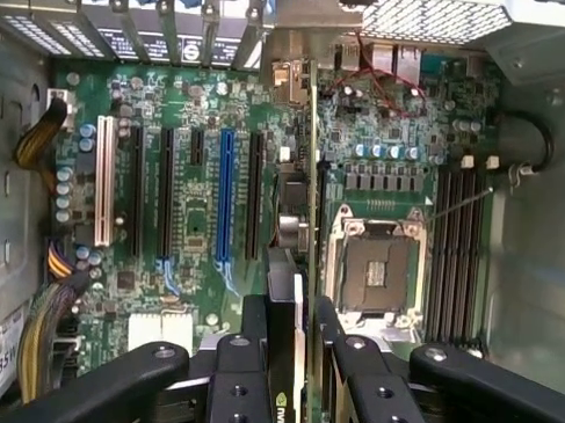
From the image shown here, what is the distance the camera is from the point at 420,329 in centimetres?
36.1

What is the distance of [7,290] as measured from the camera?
0.819 feet

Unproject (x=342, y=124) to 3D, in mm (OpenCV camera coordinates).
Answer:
(43, -63, 331)

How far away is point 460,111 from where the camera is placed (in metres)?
0.348

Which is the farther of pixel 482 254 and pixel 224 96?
pixel 482 254

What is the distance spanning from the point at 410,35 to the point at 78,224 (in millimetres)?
248

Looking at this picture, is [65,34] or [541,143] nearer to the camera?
[65,34]

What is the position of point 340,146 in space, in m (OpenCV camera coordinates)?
(0.042, -0.047, 0.332)

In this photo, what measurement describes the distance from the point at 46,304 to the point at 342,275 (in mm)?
200

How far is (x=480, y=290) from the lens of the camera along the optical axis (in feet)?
1.208

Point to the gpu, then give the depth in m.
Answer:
(284,278), 0.147 m

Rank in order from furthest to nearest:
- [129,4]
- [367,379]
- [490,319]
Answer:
[490,319]
[129,4]
[367,379]

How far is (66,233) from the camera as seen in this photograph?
0.299m

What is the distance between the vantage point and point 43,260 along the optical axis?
30.2 centimetres

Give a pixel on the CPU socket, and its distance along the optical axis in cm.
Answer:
[374,274], 34.8 cm

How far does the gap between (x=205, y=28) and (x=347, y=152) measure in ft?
0.502

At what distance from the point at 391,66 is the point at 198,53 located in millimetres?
129

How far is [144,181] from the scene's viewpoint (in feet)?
1.009

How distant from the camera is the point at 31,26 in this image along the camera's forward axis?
0.698ft
